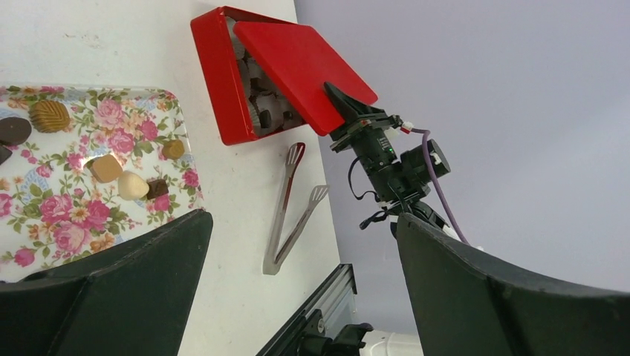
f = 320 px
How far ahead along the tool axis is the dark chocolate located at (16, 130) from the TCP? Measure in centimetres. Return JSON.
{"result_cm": 12.4}

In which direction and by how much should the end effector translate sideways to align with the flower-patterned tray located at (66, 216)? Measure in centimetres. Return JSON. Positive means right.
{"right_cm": -23.9}

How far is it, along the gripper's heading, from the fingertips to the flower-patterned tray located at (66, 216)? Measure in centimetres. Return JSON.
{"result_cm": 8.7}

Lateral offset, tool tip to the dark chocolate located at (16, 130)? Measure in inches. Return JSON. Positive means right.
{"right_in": -9.9}

